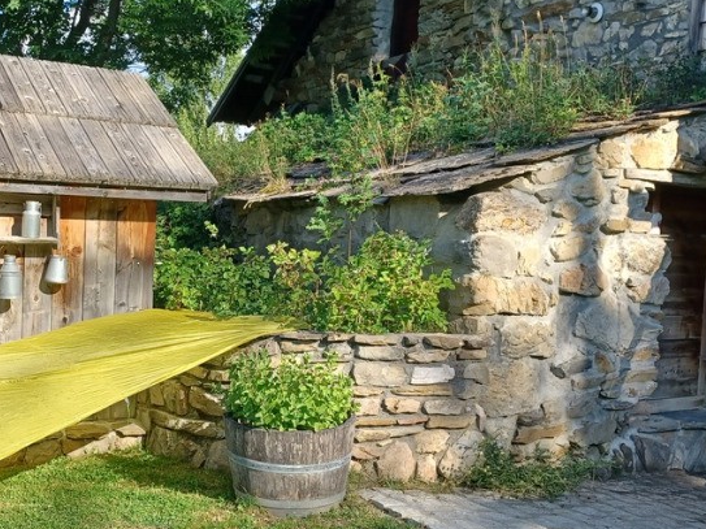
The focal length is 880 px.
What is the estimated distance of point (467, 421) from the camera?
20.0 ft

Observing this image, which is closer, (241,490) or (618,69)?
(241,490)

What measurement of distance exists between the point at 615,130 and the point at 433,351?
208 centimetres

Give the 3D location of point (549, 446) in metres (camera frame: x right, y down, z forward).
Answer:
(1.41, 1.32, 6.54)

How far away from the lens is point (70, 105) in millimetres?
6364

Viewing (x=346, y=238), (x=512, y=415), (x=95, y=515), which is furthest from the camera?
(x=346, y=238)

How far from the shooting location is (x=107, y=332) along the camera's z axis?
5.70 meters

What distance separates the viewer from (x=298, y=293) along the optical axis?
6439 millimetres

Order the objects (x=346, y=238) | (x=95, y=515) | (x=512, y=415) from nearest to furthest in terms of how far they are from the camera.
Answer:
(x=95, y=515) → (x=512, y=415) → (x=346, y=238)

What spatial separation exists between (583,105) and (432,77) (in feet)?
11.2

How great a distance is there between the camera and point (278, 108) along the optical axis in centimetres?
1286

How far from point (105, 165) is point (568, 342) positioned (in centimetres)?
358

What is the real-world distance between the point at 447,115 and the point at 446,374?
2.85 meters

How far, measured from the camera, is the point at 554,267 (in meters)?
6.50

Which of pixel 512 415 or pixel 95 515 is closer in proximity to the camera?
pixel 95 515

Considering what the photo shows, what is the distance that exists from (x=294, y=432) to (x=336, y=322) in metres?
1.16

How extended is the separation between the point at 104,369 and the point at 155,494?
0.91 meters

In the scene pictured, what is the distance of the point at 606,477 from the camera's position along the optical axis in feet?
22.1

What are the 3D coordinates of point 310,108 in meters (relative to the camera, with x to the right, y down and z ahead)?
(-0.60, -2.11, 11.98)

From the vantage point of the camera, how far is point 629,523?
558cm

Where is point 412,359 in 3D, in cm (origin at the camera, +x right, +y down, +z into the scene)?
(39, 63, 587)

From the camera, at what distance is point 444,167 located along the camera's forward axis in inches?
269

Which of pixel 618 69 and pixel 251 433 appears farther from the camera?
pixel 618 69
